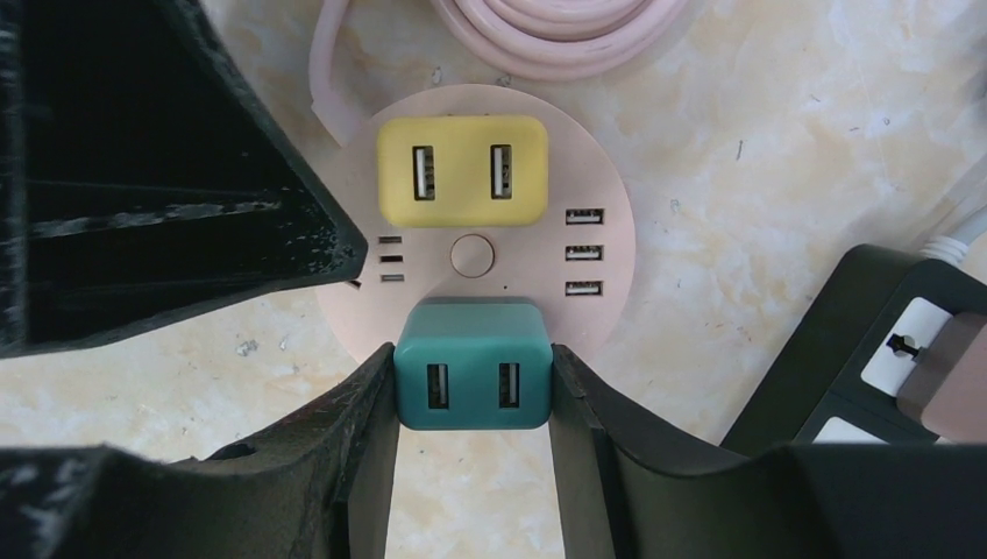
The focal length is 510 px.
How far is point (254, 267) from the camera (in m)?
0.12
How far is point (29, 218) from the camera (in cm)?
8.0
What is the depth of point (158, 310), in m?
0.10
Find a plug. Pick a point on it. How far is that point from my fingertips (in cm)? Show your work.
Where the fingertips would meet: at (480, 352), depth ≈ 14.9 cm
Plug: at (461, 163), depth ≈ 11.5 cm
Forward = object depth - fingertip depth = 11.5 - 14.9 = -3.4 cm
Right of the fingertips ≈ -0.3 cm
Down from the fingertips ≈ -4.8 cm
Distance = √(forward² + right² + down²) = √((-3.4)² + (-0.3)² + (-4.8)²) = 5.9 cm
